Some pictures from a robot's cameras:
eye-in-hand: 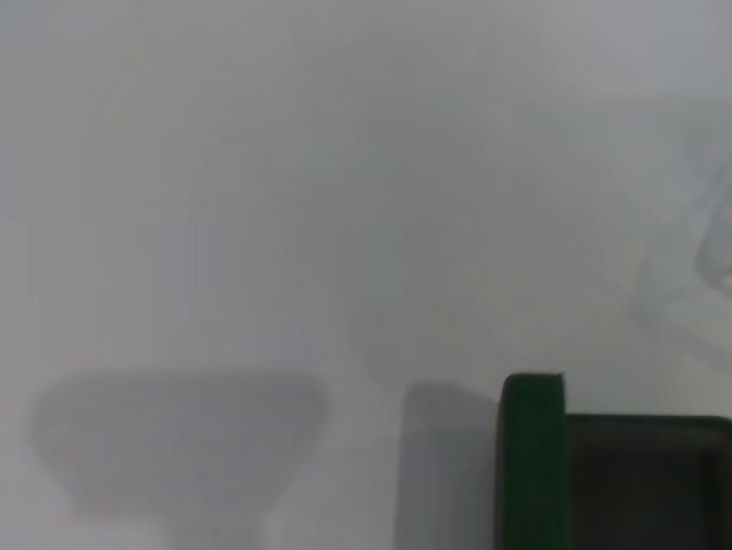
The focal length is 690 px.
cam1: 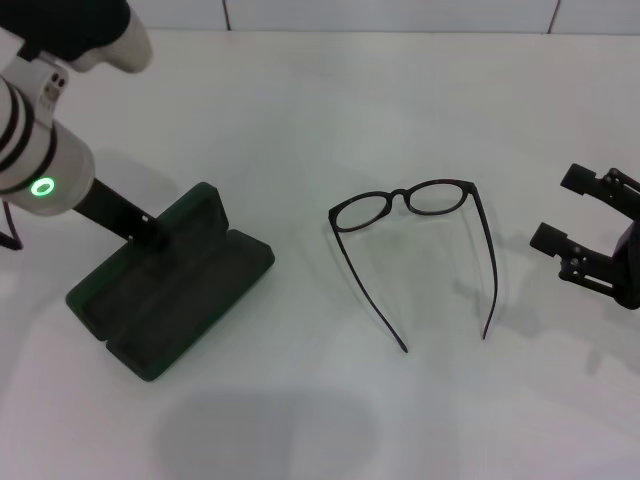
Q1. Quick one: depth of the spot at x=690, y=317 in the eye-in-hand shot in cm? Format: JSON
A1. {"answer_cm": 27.3}

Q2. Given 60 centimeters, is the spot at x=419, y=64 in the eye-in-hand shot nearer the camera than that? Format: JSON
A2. {"answer": true}

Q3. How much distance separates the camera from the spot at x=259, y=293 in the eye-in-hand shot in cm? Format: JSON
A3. {"answer_cm": 28.0}

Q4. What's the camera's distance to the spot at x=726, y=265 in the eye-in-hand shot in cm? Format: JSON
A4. {"answer_cm": 28.0}

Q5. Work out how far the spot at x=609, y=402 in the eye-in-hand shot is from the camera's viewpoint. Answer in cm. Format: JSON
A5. {"answer_cm": 26.3}

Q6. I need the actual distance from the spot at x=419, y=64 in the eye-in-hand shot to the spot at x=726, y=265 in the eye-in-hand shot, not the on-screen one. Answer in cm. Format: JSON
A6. {"answer_cm": 15.4}

